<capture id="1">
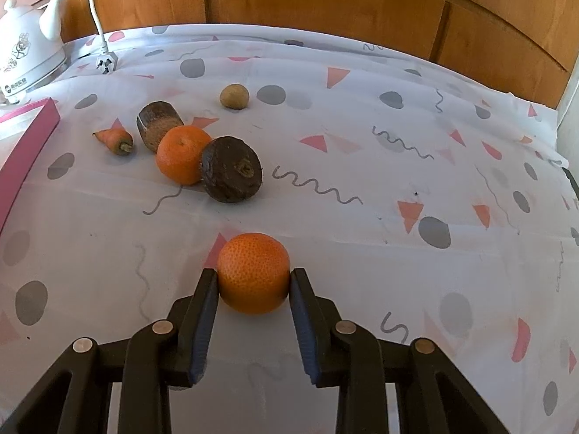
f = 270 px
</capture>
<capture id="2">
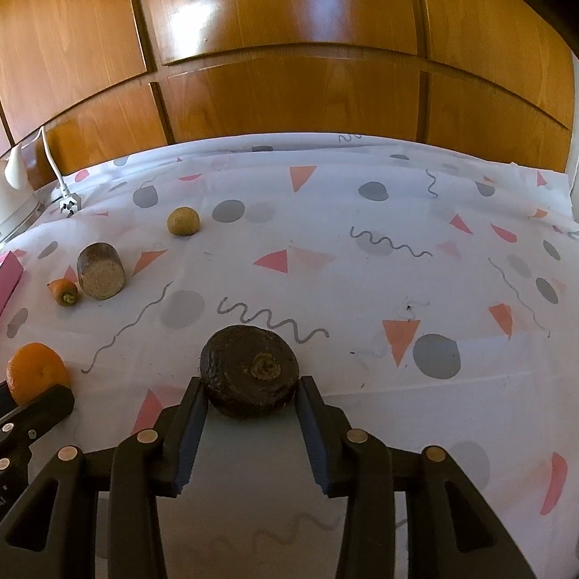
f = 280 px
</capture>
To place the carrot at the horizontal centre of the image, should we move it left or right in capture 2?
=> right
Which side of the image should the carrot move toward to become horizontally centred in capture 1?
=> right
